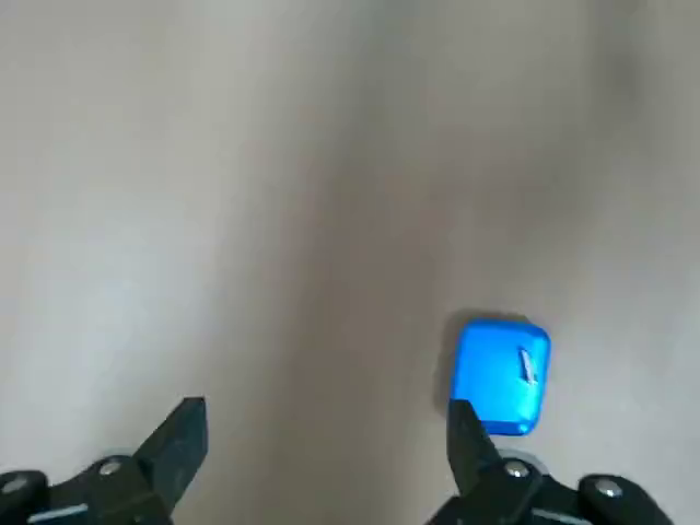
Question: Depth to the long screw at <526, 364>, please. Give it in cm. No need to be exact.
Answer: 37 centimeters, roughly.

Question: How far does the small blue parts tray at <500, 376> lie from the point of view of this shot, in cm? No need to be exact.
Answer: Maybe 37 centimeters.

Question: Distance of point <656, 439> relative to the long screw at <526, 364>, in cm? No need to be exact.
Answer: Approximately 18 centimeters.

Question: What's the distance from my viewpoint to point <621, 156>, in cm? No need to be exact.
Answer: 39 centimeters or so.

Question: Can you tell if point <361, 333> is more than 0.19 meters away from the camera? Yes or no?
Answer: yes

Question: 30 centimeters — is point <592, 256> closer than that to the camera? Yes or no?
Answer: no

